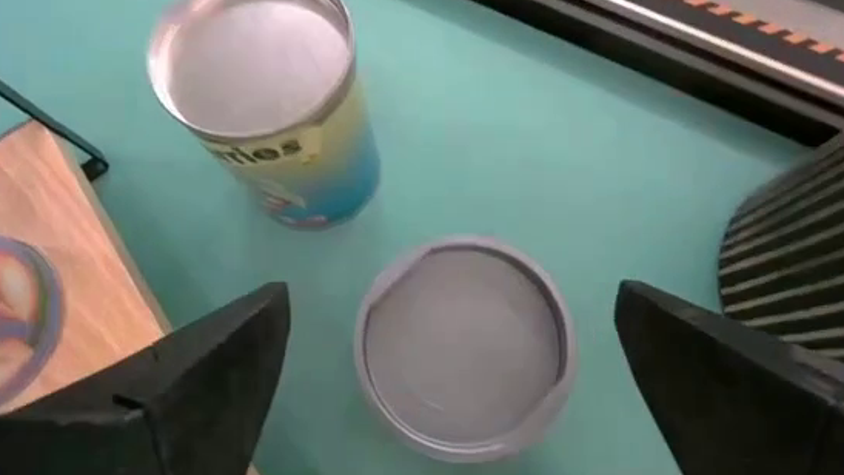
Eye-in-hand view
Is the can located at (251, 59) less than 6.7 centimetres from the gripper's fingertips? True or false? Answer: False.
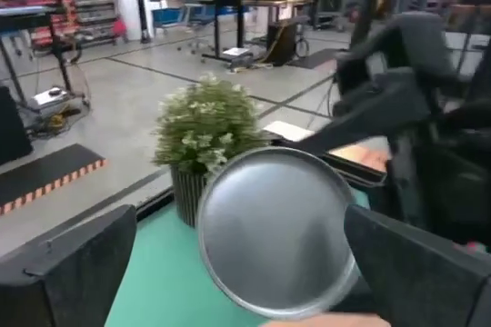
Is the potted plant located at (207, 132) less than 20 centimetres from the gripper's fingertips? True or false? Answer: False.
